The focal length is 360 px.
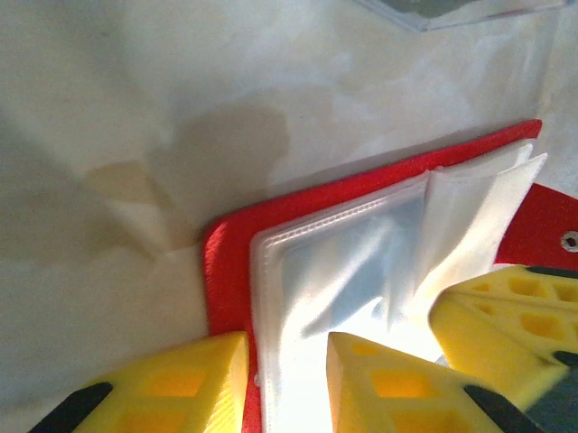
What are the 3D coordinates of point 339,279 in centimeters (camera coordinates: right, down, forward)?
(1.6, 1.7, 10.0)

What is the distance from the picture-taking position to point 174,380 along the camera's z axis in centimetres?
7.1

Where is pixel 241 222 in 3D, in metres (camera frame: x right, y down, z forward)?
(-0.009, 0.001, 0.075)

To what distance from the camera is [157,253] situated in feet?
0.225

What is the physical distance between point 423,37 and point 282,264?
2.64 inches

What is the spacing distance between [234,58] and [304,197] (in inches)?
1.35

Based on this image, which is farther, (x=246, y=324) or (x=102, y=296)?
(x=246, y=324)

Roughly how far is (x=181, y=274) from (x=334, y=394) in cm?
4.4

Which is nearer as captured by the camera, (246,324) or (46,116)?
(46,116)

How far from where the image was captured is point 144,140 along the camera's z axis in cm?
5.8

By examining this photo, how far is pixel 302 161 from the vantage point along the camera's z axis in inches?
3.21

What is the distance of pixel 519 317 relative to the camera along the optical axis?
108 mm

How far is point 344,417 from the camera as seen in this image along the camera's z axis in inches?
2.74

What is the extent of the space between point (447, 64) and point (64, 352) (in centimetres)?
11.6

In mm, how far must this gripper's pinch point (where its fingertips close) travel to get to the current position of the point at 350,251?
32

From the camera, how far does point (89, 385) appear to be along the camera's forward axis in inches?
2.48

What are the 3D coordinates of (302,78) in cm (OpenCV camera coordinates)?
(0.4, -2.9, 7.2)

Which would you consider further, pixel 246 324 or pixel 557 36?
pixel 557 36

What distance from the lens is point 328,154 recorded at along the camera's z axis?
0.086 meters

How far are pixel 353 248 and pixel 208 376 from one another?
0.170 ft

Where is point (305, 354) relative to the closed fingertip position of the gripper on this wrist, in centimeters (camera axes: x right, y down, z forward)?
(0.6, 0.6, 1.2)

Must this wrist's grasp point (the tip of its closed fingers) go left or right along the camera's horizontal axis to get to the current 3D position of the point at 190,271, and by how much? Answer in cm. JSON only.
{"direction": "left", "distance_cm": 2.0}

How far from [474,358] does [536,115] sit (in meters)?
0.111

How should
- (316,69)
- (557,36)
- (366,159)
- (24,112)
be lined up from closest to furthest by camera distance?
(24,112)
(316,69)
(366,159)
(557,36)

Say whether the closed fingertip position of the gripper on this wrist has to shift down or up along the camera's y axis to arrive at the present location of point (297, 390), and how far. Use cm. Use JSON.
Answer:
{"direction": "down", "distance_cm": 2.0}

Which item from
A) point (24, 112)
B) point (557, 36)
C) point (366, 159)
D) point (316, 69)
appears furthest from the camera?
point (557, 36)

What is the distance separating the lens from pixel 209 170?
0.223ft
